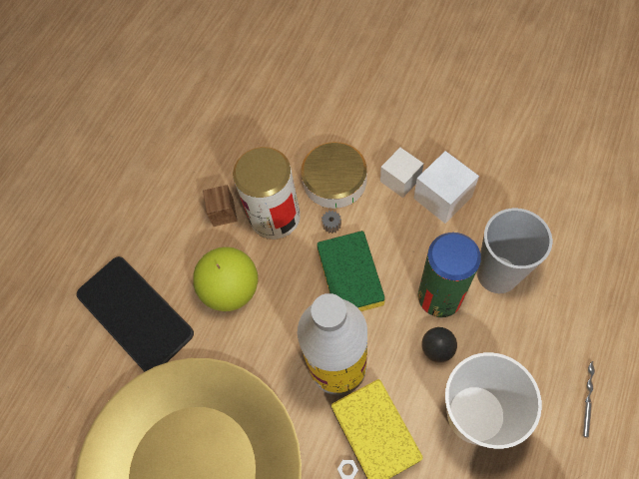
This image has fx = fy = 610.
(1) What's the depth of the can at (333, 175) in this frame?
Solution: Roughly 77.6 cm
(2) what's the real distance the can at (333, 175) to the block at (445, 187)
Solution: Roughly 14.1 cm
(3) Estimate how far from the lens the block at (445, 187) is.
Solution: Roughly 73.8 cm
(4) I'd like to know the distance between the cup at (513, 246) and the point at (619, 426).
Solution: Roughly 22.5 cm
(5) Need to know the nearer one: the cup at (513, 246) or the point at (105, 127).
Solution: The cup at (513, 246)
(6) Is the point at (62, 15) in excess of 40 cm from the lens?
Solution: Yes
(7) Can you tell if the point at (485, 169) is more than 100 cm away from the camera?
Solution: No
